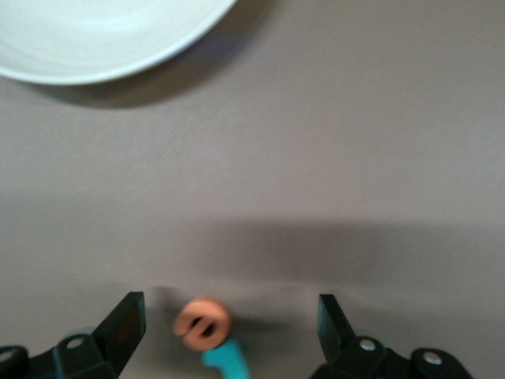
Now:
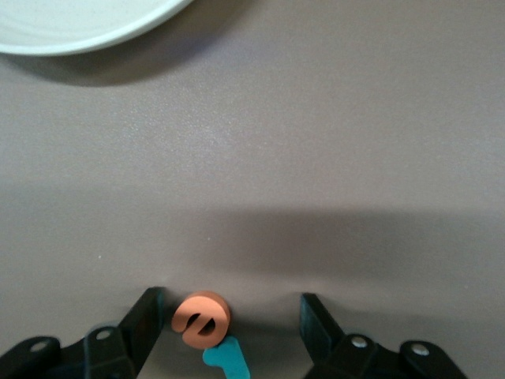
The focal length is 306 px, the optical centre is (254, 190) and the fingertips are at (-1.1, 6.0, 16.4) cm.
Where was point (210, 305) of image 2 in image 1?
[212, 310]
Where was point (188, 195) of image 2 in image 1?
[191, 208]
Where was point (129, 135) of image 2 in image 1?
[138, 154]
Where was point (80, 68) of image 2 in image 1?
[95, 92]
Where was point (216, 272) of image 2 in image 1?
[217, 278]
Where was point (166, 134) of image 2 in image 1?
[172, 153]
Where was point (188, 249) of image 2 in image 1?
[191, 258]
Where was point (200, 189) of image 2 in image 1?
[202, 203]
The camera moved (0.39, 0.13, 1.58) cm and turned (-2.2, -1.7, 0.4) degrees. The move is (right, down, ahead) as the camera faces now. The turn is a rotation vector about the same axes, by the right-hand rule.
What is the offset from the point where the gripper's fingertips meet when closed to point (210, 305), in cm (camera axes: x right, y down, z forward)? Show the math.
Match in image 1: (212, 310)
Lens distortion: small, but the parallax is too slight for a reliable depth
Depth ≈ 14.3 cm
Right of the camera = (x - centre x) · depth / focal length = (210 - 254) · 14.3 / 306 = -2.1 cm
Down from the camera = (y - centre y) · depth / focal length = (305 - 190) · 14.3 / 306 = 5.4 cm
Offset = (right, down, depth) - fingertips = (-2.1, 5.4, 14.3) - (-1.1, 6.0, 16.4) = (-1.0, -0.6, -2.1) cm
Between the fingers? yes
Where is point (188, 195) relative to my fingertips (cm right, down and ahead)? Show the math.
Match in image 1: (191, 208)
Lens distortion: small
Corrected for the turn = (191, 208) rotated by (2.2, 1.7, -0.4) degrees = (201, 197)
Disparity in x = 201 - 188 = 13 px
Pixels from centre = 201 - 254 = -53 px
Depth = (focal length · move right - pixels from centre · move ahead) / disparity = (306 · 0.39 - (-53) · 1.58) / 13 = (119.34 - (-83.74)) / 13 = 203.08 / 13 = 15.6 cm
Right of the camera = (x - centre x) · depth / focal length = (188 - 254) · 15.6 / 306 = -3.4 cm
Down from the camera = (y - centre y) · depth / focal length = (195 - 190) · 15.6 / 306 = 0.3 cm
Offset = (right, down, depth) - fingertips = (-3.4, 0.3, 15.6) - (-1.1, 6.0, 16.4) = (-2.3, -5.7, -0.8) cm
Between the fingers? no
